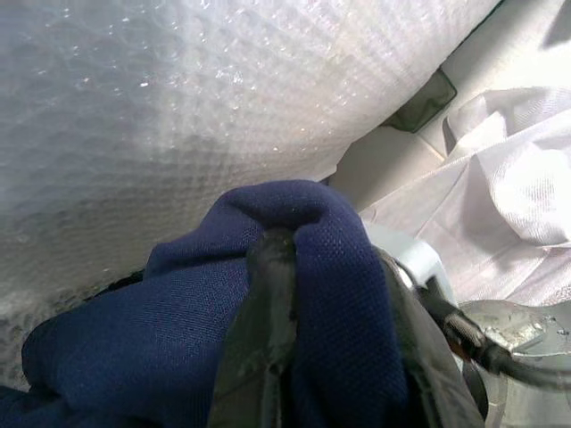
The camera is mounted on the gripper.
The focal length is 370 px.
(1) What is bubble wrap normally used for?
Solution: Cushioning fragile items during packing or shipping.
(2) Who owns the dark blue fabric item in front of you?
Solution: I can't tell who owns it from a photo.
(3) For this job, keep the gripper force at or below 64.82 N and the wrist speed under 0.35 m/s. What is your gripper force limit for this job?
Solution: 64.82 N
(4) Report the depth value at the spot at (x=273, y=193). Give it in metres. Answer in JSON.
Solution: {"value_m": 0.102}
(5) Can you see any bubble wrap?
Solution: Yes, you can.
